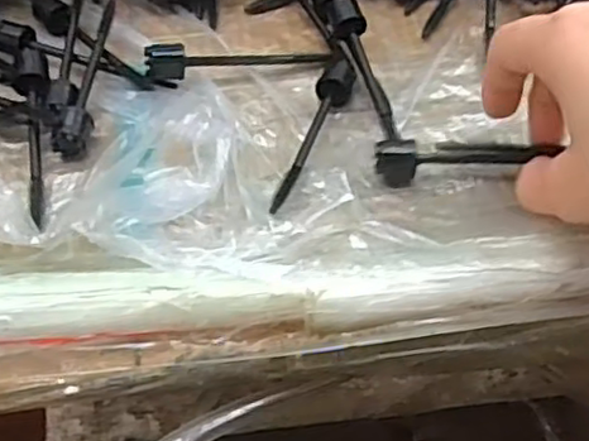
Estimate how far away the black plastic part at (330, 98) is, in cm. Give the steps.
Edge pixels: (333, 61), (275, 213)
Physical size ≈ 6.5 cm
Size in the image = √((333 − 275)² + (213 − 61)²) = 163 px
Focal length ≈ 800 px
Depth = focal length × physical size ÷ size in the image = 800 × 6.5 ÷ 163 = 31.9 cm
